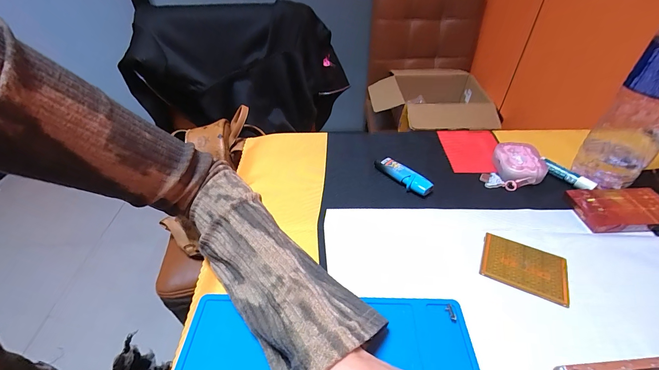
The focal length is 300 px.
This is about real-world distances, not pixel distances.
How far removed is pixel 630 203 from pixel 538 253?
0.454 ft

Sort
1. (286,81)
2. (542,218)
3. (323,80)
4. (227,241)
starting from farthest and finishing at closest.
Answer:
(323,80)
(286,81)
(542,218)
(227,241)

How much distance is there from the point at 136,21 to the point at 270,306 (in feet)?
2.63

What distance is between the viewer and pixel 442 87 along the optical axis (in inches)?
45.28

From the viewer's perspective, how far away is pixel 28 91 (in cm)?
17.7

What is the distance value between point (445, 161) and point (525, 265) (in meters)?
0.17

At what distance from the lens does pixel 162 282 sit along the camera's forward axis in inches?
24.62

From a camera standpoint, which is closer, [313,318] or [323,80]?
[313,318]

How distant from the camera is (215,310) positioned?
0.27 meters

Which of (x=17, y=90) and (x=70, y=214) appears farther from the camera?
(x=70, y=214)

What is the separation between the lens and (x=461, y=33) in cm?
115.7

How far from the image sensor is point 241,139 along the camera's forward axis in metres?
0.56

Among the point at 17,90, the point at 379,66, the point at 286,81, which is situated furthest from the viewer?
the point at 379,66

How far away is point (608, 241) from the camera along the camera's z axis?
0.31 meters

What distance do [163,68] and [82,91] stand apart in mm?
556

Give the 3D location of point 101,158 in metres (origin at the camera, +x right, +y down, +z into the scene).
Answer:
(-0.169, -0.020, 0.222)

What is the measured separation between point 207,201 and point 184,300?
44.3 centimetres

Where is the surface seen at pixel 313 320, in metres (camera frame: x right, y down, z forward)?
(-0.011, 0.091, 0.201)

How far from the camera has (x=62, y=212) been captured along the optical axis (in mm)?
1294

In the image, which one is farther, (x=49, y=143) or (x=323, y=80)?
(x=323, y=80)

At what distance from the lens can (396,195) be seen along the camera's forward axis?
36.8 centimetres

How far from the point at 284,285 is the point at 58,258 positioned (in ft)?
4.93

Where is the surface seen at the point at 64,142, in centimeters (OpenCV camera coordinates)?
(-17.6, -2.9, 20.0)
